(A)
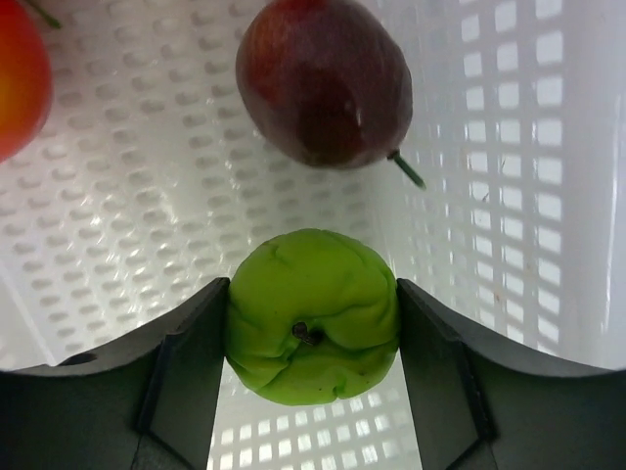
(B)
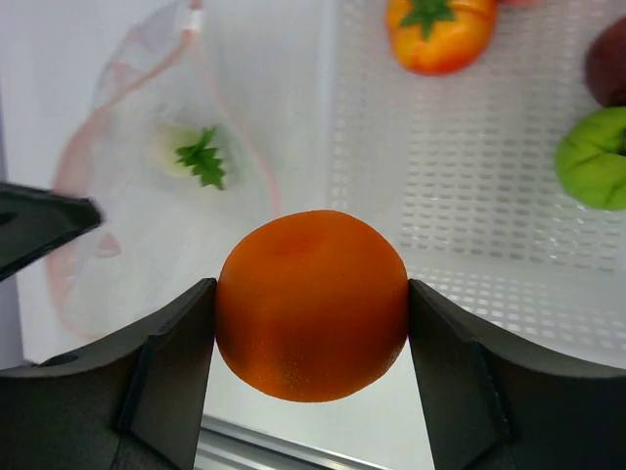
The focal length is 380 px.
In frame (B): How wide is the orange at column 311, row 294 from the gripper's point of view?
0.064 meters

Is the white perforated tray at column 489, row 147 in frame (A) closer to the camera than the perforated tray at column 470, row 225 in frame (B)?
Yes

